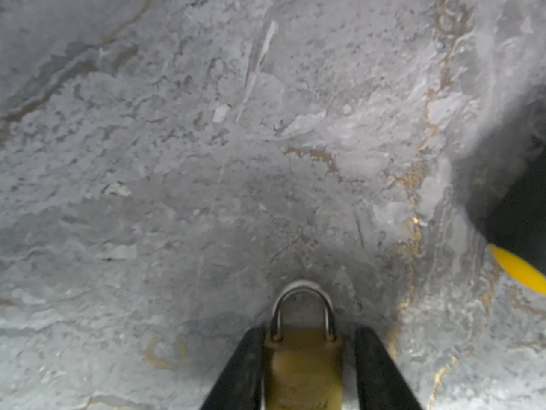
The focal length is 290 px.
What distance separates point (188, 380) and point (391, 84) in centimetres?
11.5

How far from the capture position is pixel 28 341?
0.378 feet

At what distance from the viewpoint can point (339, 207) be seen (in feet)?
0.295

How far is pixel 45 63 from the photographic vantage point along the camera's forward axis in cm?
9.8

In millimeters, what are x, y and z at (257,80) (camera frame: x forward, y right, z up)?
(88, -4, 36)

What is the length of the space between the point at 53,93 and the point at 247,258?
3.07 inches

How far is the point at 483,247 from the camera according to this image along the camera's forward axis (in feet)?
0.277

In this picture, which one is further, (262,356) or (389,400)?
(262,356)

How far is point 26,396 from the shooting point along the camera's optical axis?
0.391ft

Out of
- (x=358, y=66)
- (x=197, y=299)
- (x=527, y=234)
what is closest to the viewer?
(x=527, y=234)

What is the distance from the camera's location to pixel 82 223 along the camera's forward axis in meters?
0.105

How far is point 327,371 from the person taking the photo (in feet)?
0.293

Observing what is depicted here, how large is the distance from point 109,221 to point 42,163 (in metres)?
0.027

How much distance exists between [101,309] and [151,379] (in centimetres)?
2.8

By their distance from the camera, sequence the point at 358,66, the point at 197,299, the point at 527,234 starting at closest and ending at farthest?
the point at 527,234
the point at 358,66
the point at 197,299

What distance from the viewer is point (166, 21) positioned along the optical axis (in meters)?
0.089

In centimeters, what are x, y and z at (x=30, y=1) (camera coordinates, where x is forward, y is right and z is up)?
(9.5, -7.3, 5.9)

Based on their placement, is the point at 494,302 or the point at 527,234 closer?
the point at 527,234

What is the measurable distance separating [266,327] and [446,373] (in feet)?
0.205

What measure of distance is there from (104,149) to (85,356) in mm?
67

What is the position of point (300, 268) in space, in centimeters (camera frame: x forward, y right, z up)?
(9.5, 1.0, -1.9)

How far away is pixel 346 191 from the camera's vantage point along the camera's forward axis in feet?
0.291
